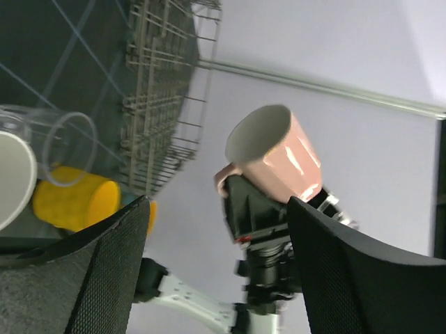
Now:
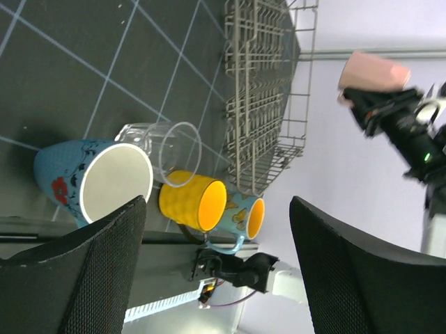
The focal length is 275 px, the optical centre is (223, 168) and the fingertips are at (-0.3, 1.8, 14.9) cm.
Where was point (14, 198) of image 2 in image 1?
out of view
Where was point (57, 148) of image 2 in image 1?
out of view
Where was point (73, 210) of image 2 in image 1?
out of view
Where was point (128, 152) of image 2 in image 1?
[6, 142]
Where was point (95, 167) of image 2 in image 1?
out of view
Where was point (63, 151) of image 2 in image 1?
out of view
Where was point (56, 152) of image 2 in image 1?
out of view
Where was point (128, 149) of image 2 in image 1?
[7, 140]
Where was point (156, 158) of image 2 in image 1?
[38, 151]
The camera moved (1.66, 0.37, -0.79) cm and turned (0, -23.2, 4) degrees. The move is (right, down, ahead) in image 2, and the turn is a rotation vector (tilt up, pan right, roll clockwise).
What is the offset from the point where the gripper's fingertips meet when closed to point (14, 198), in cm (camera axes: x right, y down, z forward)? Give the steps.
Match in image 1: out of view, so can't triangulate
Depth ≈ 26.9 cm
Right of the camera ≈ -20.7 cm
Down from the camera ≈ 3.0 cm
From the fingertips = (right, down, depth) - fingertips = (-20.7, 3.0, 26.9) - (-0.3, 1.8, 14.9) = (-20.4, 1.2, 12.0) cm
Would the fingertips close on that exact spot? no
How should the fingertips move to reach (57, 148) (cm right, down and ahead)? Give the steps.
Match in image 1: out of view, so can't triangulate
Depth ≈ 25.9 cm
Right of the camera ≈ -15.9 cm
Down from the camera ≈ -1.9 cm
From the fingertips = (right, down, depth) - fingertips = (-15.9, -1.9, 25.9) - (-0.3, 1.8, 14.9) = (-15.6, -3.7, 11.0) cm
Would the fingertips close on that exact spot? no
